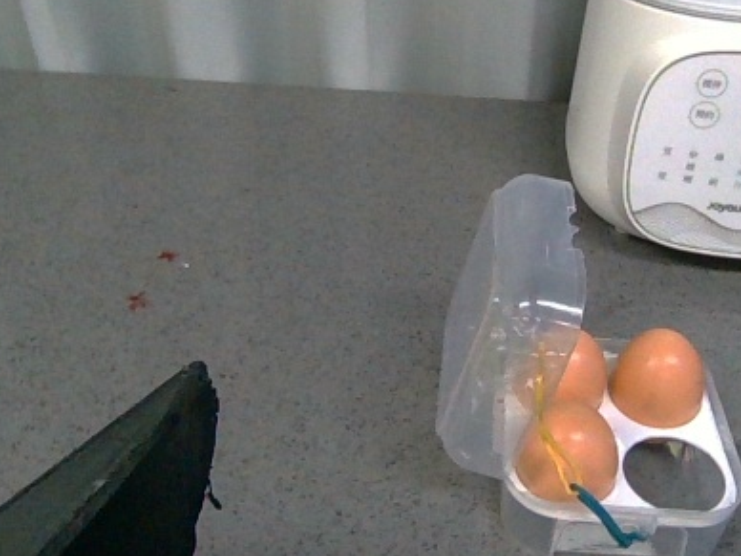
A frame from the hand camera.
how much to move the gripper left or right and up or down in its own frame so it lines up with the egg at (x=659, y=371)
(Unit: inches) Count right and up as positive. [+3.2, -6.1]
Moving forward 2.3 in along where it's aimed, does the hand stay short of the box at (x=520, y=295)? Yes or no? Yes.
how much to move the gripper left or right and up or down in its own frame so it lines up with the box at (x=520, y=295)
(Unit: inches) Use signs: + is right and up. [+0.4, -2.7]
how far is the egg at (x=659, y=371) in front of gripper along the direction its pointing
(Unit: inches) 7.4
